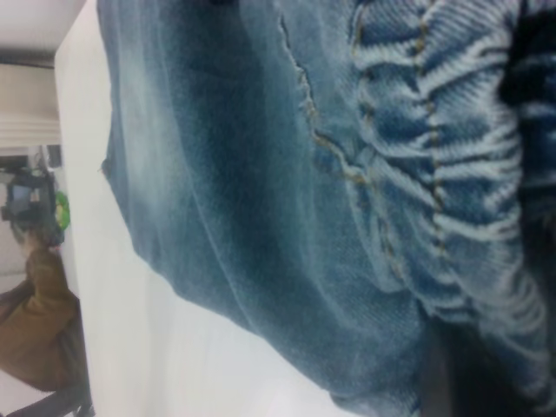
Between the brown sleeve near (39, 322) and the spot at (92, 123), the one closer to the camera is the spot at (92, 123).
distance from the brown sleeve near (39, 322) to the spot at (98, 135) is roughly 1.44 m
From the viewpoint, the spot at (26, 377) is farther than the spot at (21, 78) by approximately 1.05 m.
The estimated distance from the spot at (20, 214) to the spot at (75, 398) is 0.81 m.
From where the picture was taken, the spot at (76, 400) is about 2.00 m away.
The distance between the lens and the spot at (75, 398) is 2.00 m.
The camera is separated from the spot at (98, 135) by 0.63 m.
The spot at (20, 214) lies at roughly 2.26 m from the camera.
